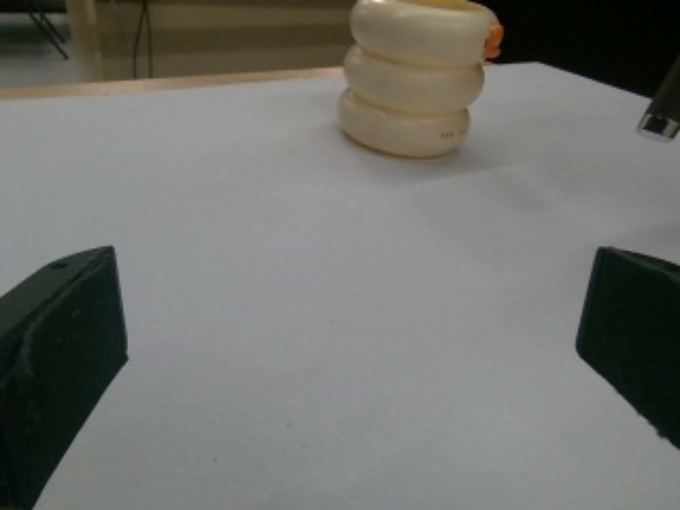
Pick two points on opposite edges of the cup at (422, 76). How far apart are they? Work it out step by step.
Physical size ≈ 9.5 cm
Edge pixels: (346, 66), (480, 85)
Size in pixels = √((480 - 346)² + (85 - 66)²) = 135 px
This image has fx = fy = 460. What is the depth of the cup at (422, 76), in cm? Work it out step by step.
Depth = focal length · physical size / size in pixels = 460 · 9.5 / 135 = 32.4 cm
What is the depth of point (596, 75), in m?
0.707
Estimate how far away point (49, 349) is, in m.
0.068
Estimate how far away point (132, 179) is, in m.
0.275
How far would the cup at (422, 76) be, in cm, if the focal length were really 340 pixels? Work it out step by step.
Depth = focal length · physical size / size in pixels = 340 · 9.5 / 135 = 23.9 cm
